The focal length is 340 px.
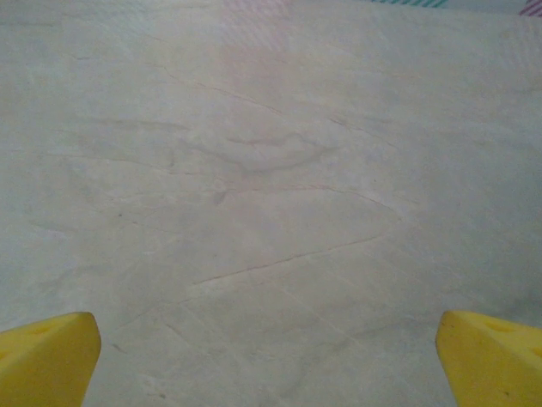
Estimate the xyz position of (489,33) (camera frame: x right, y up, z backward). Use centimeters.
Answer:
(22.6, 17.6, -35.0)

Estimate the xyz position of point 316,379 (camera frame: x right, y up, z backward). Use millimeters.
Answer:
(19, -72, -137)

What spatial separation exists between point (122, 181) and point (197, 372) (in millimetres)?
113

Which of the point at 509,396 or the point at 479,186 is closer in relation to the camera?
the point at 509,396

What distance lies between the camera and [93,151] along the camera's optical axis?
0.203 m

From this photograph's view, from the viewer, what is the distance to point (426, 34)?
33.6 centimetres

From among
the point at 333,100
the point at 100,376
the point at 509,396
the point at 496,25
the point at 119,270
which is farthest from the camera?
the point at 496,25

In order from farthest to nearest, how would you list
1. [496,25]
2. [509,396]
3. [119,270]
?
[496,25] → [119,270] → [509,396]

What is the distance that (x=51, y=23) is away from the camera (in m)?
0.293

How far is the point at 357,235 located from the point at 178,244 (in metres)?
0.094

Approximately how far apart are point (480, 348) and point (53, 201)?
0.197 meters

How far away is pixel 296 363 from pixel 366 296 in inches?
1.81

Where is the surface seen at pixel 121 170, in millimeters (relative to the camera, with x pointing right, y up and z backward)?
(-88, 19, -195)

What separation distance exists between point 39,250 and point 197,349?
0.093 m

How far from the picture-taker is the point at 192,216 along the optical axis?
180mm

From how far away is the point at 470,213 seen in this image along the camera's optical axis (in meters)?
0.198

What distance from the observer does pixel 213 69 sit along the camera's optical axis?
26.6cm

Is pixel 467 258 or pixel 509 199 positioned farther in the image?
pixel 509 199

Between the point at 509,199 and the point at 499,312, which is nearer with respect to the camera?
the point at 499,312

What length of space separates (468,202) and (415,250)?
55 mm

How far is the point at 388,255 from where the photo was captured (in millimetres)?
176

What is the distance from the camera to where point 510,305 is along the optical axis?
0.164 meters

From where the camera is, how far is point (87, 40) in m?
0.280
